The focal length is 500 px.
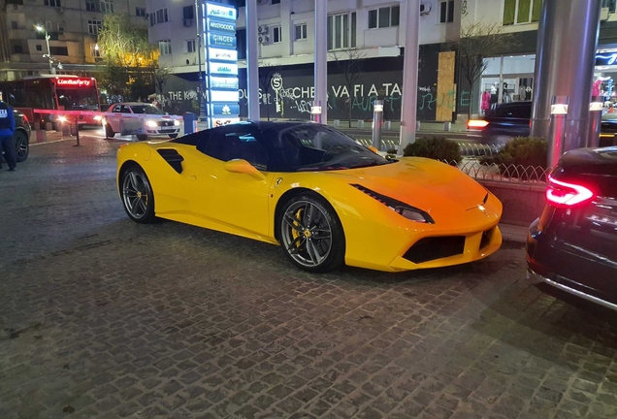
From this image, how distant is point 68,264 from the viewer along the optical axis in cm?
514

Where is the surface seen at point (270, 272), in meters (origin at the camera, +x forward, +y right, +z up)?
(4.90, -0.38, -0.62)

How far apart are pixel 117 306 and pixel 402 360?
2.35 metres

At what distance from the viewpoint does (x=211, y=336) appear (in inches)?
141

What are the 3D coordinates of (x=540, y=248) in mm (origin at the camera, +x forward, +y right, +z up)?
(3482, 1626, -275)

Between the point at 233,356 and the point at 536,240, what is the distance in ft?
7.45

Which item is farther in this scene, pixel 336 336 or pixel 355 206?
pixel 355 206

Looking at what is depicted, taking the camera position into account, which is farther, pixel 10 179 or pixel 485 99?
pixel 485 99

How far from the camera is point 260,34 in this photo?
3856 cm

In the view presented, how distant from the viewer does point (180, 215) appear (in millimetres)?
6047

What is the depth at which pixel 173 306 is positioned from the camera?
4.09 m

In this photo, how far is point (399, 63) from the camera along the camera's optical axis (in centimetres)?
3148

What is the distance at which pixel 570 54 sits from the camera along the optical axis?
876 cm

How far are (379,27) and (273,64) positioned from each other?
9.69 metres

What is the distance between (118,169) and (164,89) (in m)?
47.1

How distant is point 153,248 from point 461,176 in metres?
3.51

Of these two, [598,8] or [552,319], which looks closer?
[552,319]

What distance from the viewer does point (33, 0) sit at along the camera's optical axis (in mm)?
66688

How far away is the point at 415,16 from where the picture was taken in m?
11.5

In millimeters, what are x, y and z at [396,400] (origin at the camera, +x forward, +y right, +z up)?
(2785, 491, -1067)

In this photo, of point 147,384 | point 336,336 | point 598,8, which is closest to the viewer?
point 147,384

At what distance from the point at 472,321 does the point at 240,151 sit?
10.3ft

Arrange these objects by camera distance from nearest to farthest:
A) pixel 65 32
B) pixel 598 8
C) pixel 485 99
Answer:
1. pixel 598 8
2. pixel 485 99
3. pixel 65 32
